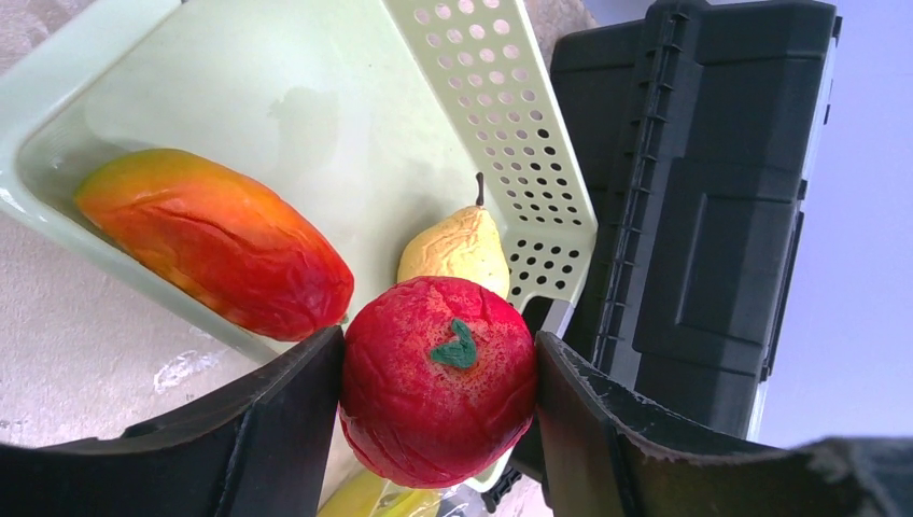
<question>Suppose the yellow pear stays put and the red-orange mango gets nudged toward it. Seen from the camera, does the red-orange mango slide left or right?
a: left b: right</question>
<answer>b</answer>
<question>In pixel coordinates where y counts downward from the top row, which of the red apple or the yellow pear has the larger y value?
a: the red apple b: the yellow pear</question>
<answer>a</answer>
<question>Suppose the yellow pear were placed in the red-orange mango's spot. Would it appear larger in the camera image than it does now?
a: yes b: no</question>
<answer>a</answer>
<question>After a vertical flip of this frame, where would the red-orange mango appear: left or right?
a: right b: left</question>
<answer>b</answer>
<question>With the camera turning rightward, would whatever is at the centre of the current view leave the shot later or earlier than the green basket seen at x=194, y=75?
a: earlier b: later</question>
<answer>b</answer>
